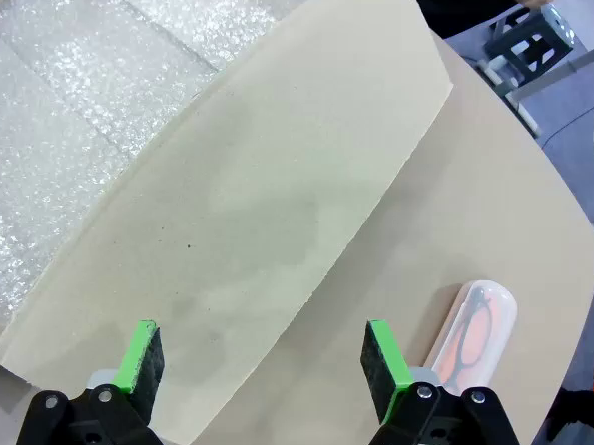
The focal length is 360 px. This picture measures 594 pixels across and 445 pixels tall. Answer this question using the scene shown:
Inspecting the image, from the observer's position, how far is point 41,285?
12.0 cm

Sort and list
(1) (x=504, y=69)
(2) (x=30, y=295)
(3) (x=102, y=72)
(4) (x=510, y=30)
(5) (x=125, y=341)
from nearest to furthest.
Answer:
(2) (x=30, y=295) < (5) (x=125, y=341) < (3) (x=102, y=72) < (4) (x=510, y=30) < (1) (x=504, y=69)

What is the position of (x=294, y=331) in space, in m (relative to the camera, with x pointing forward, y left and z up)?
(0.243, 0.002, -0.076)

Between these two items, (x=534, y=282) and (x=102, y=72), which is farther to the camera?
(x=534, y=282)

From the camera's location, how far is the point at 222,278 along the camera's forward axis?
0.569 feet

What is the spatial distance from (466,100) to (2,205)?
41.2 centimetres

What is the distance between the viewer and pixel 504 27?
150.9 centimetres

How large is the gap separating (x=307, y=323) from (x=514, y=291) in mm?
216

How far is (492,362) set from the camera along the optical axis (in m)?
0.281

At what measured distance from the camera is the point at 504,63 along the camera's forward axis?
63.57 inches

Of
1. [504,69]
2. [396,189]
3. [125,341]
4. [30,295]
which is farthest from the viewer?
[504,69]

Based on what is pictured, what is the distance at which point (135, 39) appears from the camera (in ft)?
0.771

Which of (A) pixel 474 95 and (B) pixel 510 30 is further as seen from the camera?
(B) pixel 510 30

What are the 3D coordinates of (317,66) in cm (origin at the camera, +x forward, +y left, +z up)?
(18.2, -1.1, 8.4)

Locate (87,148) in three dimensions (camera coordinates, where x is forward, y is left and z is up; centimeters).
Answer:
(21.5, 14.3, 5.2)

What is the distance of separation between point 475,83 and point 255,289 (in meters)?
0.316

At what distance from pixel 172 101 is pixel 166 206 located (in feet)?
0.402

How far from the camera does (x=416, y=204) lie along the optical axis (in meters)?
0.285

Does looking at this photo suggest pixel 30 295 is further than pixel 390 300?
No

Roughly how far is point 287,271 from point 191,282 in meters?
0.056

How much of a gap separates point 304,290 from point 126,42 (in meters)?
0.227

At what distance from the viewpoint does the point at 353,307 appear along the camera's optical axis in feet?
0.844

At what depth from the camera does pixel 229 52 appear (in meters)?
0.255
